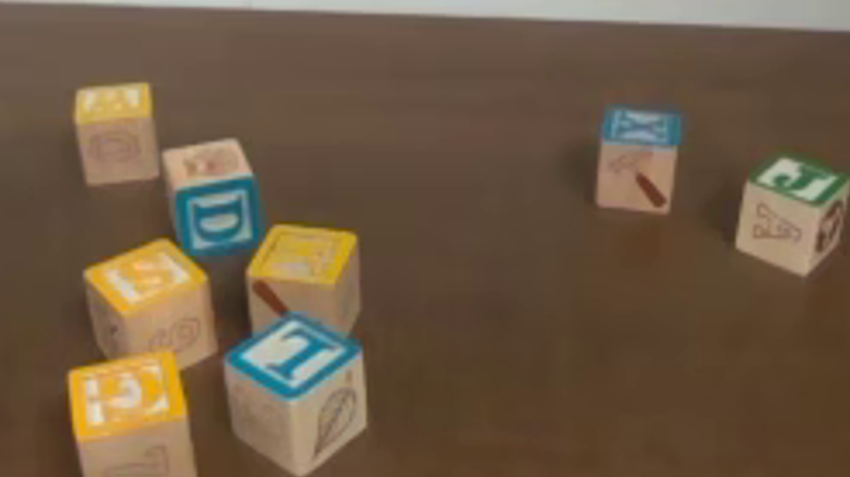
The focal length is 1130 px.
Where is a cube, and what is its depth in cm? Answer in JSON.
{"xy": [133, 413], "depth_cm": 30.8}
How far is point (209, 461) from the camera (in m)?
0.334
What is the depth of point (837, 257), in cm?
42.9
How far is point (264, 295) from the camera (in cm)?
36.5
